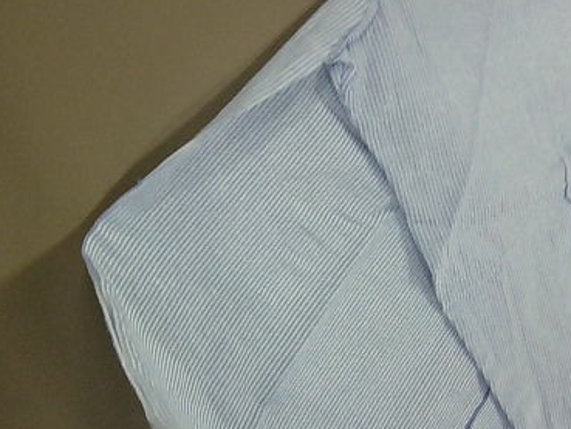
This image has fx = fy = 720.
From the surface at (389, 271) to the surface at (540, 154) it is 0.141 m.
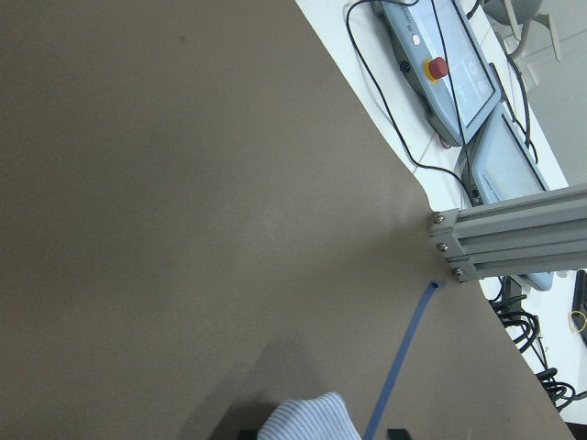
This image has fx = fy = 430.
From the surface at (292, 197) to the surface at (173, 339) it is 0.124 m.
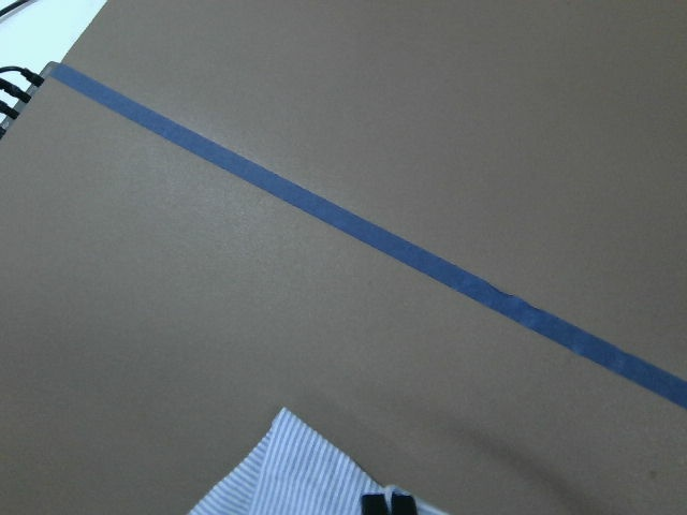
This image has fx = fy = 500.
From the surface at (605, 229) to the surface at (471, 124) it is 0.078 m.
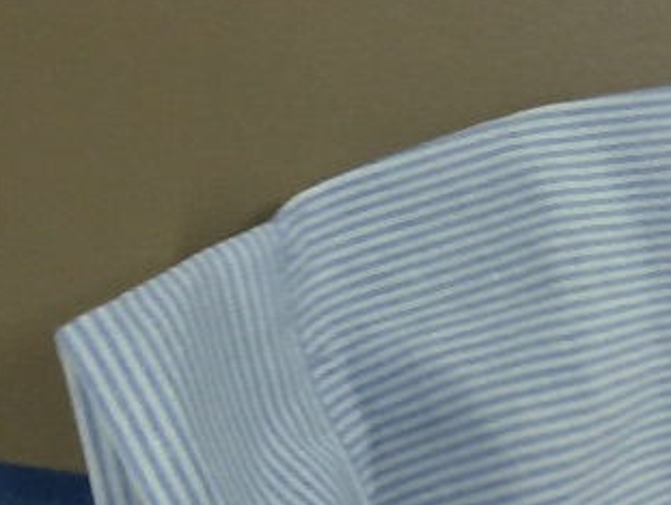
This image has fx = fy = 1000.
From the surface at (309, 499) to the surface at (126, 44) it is 0.082 m.
